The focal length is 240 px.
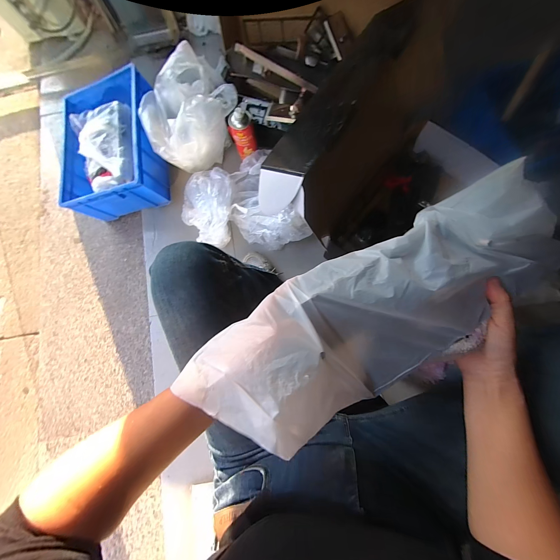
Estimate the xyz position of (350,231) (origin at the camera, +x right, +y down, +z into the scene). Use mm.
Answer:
(211, -145, 732)

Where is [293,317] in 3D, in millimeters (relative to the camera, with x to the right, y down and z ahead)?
(13, 35, 227)

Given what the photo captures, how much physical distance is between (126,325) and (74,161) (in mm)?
560

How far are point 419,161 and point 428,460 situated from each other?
0.823 metres

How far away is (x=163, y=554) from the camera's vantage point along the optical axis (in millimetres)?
676

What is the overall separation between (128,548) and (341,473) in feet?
2.727

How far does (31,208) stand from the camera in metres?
0.905

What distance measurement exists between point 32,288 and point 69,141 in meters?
0.514

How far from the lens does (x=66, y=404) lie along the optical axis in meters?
0.766

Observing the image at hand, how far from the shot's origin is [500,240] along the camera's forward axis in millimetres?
259

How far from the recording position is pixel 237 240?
788 mm

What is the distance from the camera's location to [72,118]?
2.605ft

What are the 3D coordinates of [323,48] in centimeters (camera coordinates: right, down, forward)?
(12.6, -67.1, 70.6)

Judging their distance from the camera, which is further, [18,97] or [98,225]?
[18,97]

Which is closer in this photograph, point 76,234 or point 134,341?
point 134,341

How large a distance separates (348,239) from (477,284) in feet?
1.588

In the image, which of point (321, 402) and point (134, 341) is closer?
point (321, 402)

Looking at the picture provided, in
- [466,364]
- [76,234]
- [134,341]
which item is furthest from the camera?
[76,234]

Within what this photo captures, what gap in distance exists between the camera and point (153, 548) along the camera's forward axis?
685 mm

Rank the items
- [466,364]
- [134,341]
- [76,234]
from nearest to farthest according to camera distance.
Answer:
[466,364]
[134,341]
[76,234]

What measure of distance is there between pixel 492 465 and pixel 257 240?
0.664 metres

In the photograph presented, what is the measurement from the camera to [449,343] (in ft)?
0.890

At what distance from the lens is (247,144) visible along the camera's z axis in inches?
28.41
